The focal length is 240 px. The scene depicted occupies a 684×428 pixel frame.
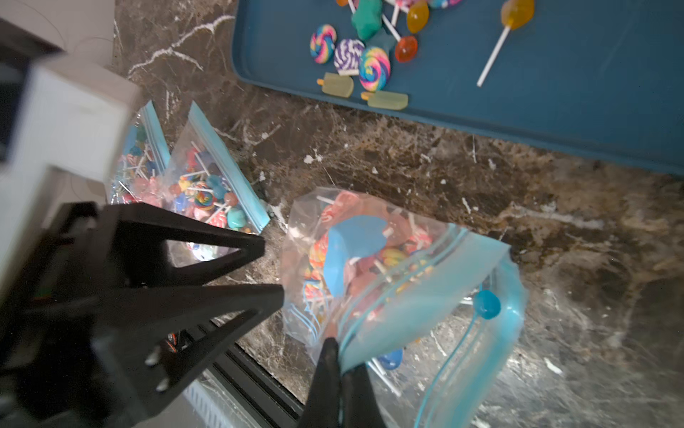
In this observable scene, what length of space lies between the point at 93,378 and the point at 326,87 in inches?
8.19

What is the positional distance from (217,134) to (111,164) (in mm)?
234

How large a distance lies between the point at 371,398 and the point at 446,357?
13.1 centimetres

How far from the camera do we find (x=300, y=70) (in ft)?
0.71

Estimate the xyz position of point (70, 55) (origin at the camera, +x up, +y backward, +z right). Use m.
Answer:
(0.046, -0.075, -0.084)

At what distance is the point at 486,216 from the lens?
15.2cm

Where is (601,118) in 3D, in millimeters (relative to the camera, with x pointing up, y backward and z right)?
(44, -121, 132)

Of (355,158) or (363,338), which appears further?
(355,158)

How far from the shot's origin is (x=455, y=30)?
0.15 meters

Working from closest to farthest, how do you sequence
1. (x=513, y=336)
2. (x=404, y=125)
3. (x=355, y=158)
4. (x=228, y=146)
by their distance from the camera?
(x=513, y=336) < (x=404, y=125) < (x=355, y=158) < (x=228, y=146)

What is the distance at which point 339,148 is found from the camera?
0.672 feet

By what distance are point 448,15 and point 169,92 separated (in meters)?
0.37

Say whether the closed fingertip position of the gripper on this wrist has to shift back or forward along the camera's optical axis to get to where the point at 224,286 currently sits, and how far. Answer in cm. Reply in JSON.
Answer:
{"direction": "forward", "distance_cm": 2.6}

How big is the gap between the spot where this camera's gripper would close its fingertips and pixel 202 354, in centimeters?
8.1

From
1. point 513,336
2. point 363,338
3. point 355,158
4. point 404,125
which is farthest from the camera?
point 355,158

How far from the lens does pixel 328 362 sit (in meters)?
0.08

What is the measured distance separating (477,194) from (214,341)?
176 millimetres

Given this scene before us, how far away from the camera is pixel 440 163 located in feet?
0.54

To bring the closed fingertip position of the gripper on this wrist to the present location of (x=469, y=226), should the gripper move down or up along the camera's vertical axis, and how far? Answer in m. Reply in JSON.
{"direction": "up", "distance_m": 0.042}

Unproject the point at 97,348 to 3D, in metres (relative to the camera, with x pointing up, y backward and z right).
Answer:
(-0.044, -0.083, -0.084)

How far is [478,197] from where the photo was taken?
0.15 m

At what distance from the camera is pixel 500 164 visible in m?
0.15

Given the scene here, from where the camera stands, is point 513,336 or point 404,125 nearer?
point 513,336

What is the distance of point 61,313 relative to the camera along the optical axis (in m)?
0.09

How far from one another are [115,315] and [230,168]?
0.631ft

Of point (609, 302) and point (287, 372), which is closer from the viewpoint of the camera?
point (609, 302)

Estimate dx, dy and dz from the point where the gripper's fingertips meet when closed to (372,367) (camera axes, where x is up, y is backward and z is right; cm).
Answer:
(-6.8, -10.2, 2.6)
